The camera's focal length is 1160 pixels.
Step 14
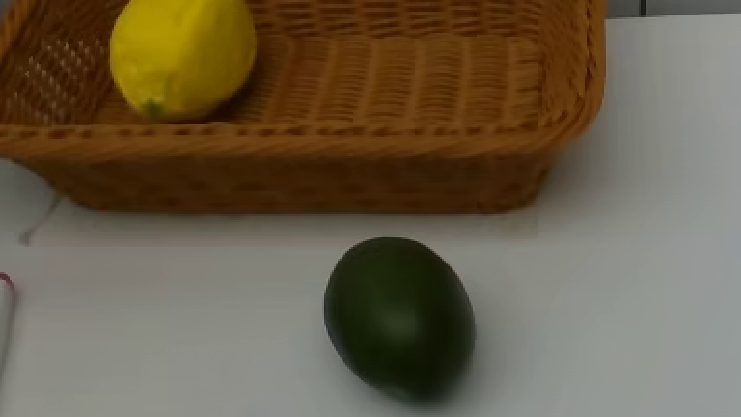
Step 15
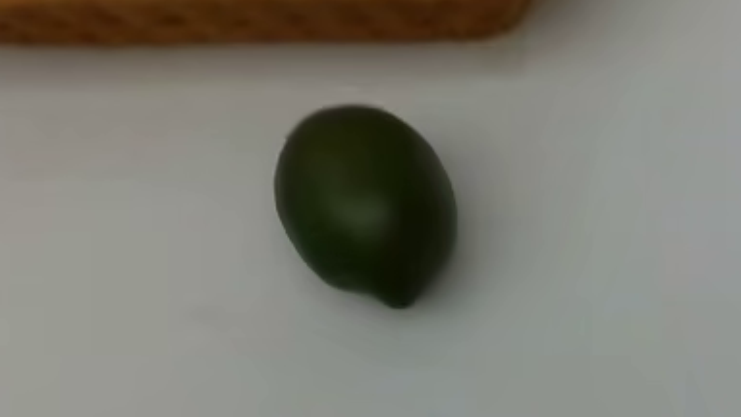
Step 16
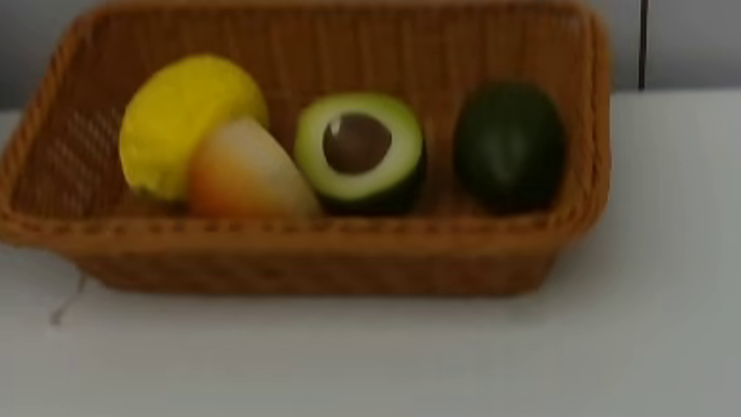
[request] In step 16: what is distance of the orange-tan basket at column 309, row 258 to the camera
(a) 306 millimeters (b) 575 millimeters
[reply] b
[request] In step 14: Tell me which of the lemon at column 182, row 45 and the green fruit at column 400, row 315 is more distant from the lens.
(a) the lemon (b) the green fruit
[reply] a
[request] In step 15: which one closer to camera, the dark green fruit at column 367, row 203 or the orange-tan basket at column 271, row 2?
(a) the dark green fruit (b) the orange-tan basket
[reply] a
